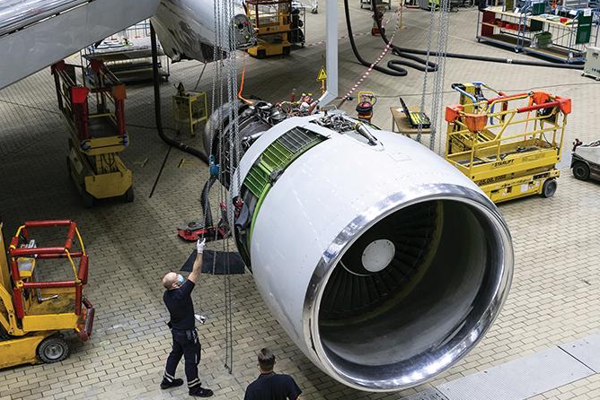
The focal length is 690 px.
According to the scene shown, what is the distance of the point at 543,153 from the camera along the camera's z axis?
503 inches

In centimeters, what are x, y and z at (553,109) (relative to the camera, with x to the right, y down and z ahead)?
(489, -174, 1296)

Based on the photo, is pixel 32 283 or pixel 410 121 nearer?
pixel 32 283

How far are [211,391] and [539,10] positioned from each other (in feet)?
71.2

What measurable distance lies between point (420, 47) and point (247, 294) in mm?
16149

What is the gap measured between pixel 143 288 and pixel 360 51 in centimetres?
1540

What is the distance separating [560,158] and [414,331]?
713 centimetres

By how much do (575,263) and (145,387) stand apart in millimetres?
6869

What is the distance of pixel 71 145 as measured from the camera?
45.3 ft

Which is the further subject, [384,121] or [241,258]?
[384,121]

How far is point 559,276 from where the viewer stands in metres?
10.4

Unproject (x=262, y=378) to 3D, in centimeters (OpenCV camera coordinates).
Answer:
(-34, 165, 631)

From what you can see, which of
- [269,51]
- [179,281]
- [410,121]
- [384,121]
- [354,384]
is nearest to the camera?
[354,384]

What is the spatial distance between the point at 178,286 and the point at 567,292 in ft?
19.1

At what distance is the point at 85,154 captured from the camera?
12.5 m

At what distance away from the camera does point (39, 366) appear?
8.75m

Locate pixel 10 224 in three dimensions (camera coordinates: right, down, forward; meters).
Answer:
(-5.05, 0.44, 12.35)

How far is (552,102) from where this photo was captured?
12767mm

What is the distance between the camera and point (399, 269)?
312 inches

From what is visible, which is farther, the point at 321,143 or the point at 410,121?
the point at 410,121

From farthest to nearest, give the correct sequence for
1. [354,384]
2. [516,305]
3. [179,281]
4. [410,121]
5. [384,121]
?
[384,121], [410,121], [516,305], [179,281], [354,384]

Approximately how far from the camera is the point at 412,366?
6871 mm

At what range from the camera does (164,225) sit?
484 inches
